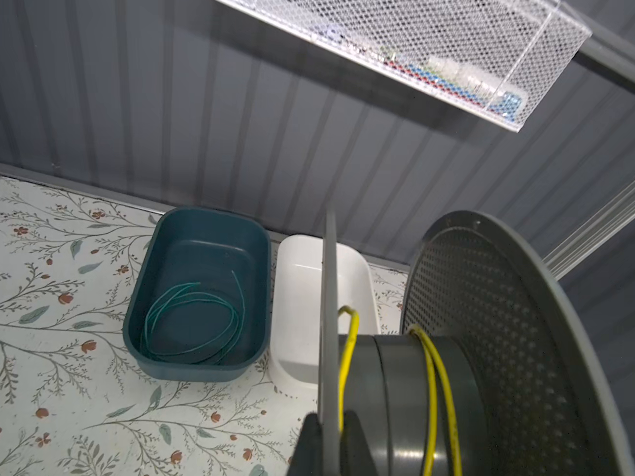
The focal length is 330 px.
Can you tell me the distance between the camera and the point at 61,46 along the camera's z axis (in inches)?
17.72

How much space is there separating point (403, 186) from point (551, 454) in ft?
1.771

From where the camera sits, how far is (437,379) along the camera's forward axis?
13.5 cm

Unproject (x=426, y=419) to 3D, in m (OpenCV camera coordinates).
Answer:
(0.043, 0.066, 0.124)

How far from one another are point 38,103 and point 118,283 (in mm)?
280

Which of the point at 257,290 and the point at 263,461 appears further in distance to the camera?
the point at 257,290

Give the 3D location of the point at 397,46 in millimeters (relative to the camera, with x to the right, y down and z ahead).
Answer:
(81, -179, 329)

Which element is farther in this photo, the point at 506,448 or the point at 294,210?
the point at 294,210

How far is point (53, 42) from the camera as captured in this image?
0.448m

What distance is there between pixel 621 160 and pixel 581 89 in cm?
18.1

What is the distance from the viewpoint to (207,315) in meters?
0.479

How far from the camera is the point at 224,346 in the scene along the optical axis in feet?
1.488

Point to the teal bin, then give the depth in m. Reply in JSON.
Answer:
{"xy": [261, 265], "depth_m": 0.525}

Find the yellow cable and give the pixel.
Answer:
(432, 391)

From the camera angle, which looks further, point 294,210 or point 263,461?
point 294,210

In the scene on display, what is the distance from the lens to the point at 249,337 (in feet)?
1.542

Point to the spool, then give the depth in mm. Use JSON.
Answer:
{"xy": [509, 356], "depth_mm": 108}

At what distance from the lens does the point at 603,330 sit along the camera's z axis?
60.6 centimetres

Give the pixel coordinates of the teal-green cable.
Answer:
(191, 300)

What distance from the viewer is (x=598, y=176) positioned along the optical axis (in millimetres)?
581

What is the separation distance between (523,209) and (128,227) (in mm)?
719
